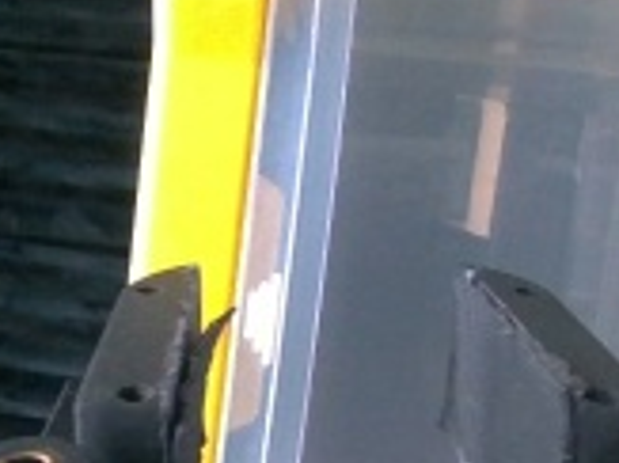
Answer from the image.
### Check whether the distance from the camera to the spot at (609, 127) is below 0.096 metres. True or false?
False.

### Quick one: the spot at (609, 85) nearer the lens than the spot at (13, 290)? True or false?
True.

### Measure the spot at (43, 142) to the spot at (104, 28), straight line. [meters] No need to be exact. Just the number.
0.3

### Nearer to camera: the spot at (43, 142), or the spot at (191, 244)?
spot at (191, 244)

### How far back from the lens is the spot at (104, 28) (meters)? No need to be exact. Just the number.
2.0

